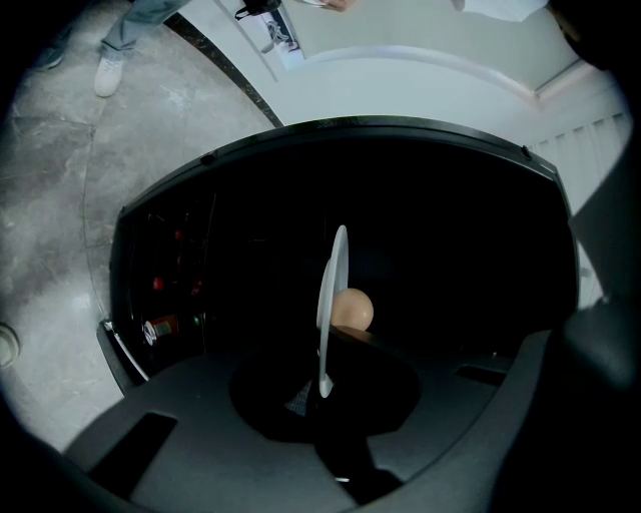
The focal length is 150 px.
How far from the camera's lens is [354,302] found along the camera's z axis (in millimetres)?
124

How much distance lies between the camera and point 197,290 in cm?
33.3

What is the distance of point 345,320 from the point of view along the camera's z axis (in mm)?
121

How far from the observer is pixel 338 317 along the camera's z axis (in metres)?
0.123

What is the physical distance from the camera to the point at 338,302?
12.6 cm

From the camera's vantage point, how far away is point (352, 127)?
0.112m

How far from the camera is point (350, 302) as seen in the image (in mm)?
124
